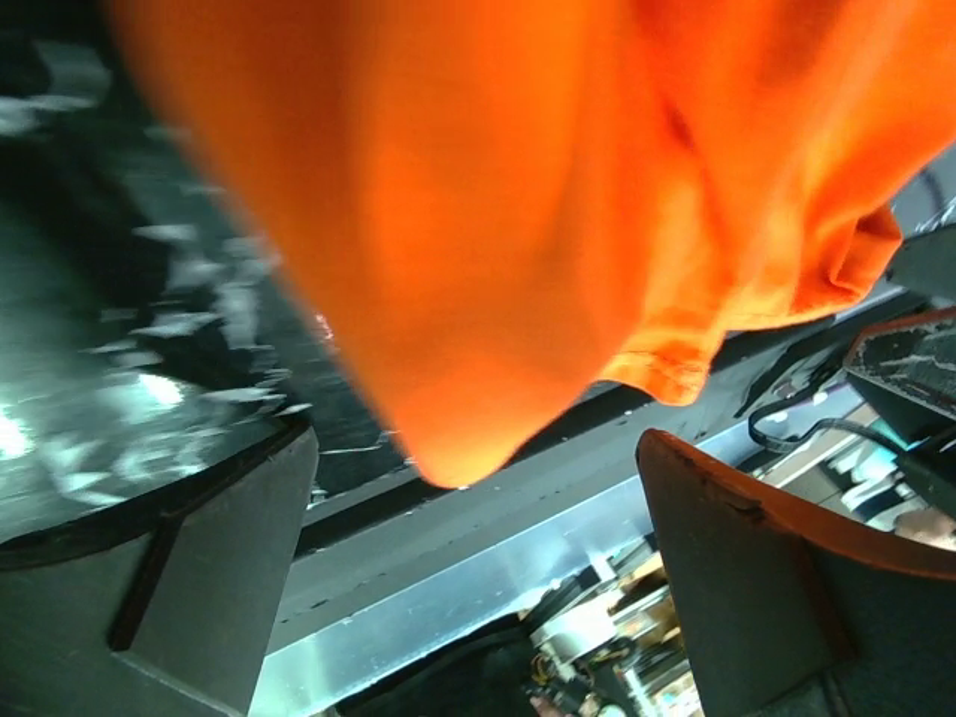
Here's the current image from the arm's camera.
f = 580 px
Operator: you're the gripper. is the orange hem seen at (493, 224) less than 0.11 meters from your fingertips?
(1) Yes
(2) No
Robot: 1
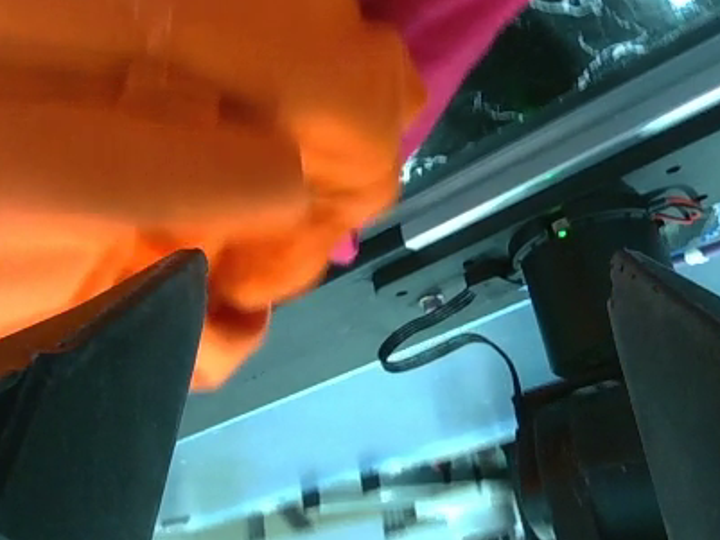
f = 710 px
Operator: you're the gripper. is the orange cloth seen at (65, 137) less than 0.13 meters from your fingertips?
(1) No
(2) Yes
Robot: 2
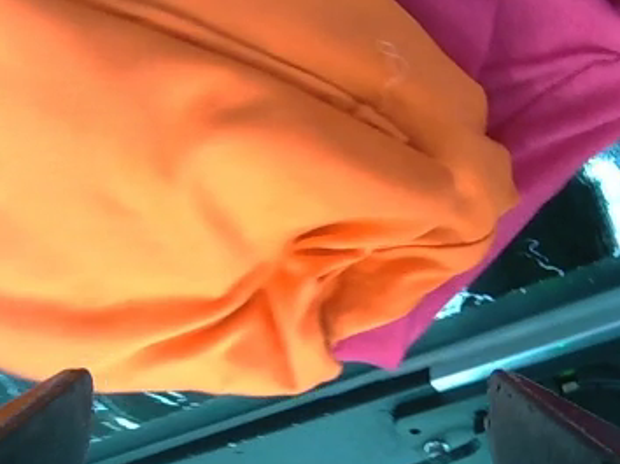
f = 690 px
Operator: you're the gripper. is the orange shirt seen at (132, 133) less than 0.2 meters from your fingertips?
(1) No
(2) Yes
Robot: 2
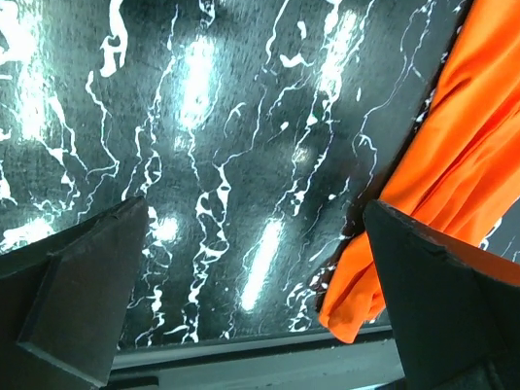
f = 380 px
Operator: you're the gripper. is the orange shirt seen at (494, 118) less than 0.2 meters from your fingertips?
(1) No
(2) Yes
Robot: 1
